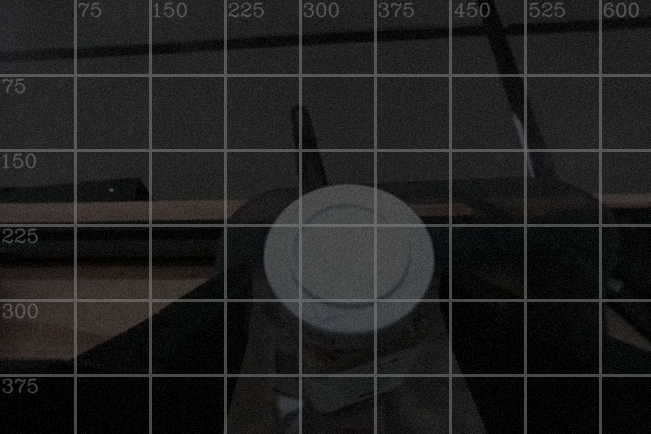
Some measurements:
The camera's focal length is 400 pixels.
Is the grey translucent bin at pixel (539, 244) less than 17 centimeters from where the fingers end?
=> Yes.
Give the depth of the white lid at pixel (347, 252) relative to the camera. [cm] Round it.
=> 11
